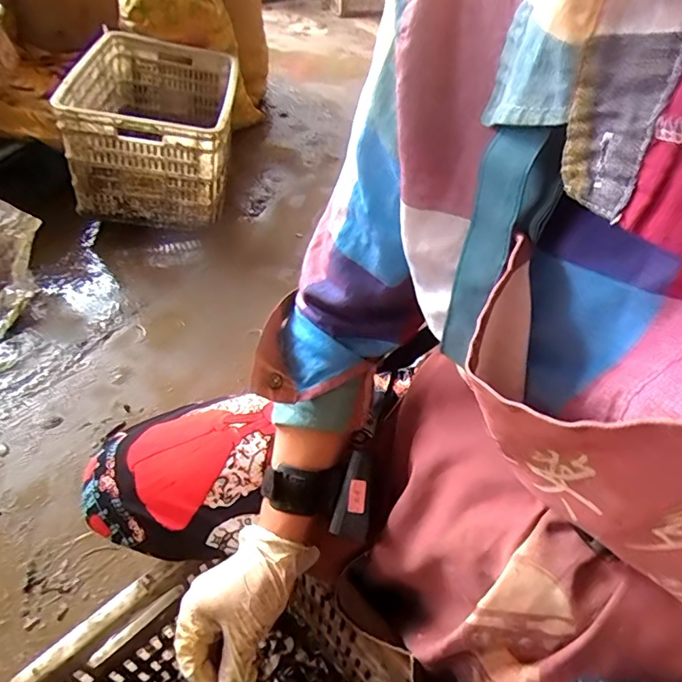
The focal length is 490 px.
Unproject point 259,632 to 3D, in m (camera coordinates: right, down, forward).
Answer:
(-0.060, 0.213, 0.357)

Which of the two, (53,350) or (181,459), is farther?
(53,350)

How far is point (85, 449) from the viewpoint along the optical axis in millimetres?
860

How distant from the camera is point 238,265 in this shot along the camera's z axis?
4.185 ft

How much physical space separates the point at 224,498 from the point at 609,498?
1.081ft

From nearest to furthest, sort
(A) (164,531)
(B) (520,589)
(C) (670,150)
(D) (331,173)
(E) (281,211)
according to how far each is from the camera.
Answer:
(C) (670,150), (B) (520,589), (A) (164,531), (E) (281,211), (D) (331,173)

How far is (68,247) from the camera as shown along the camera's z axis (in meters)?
1.27

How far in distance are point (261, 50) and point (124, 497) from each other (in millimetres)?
1797

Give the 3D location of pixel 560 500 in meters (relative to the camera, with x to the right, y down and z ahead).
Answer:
(0.099, 0.072, 0.221)

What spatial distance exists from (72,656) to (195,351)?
0.68 metres

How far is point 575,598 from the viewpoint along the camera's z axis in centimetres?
27.1

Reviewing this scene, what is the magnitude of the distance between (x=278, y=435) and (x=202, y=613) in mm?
138

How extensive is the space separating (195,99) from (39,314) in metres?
0.82

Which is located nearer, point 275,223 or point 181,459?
point 181,459

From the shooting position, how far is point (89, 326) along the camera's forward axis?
42.19 inches

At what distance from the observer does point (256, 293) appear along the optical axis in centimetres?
123.8

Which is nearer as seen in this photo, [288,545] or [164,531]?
[288,545]

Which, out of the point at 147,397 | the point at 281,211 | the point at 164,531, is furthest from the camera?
the point at 281,211

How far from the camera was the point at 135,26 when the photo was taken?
1.27 metres

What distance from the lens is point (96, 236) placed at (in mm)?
1295

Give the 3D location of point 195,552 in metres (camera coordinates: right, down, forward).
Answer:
(-0.132, 0.191, 0.442)

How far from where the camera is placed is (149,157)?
1159mm

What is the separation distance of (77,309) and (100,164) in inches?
13.84
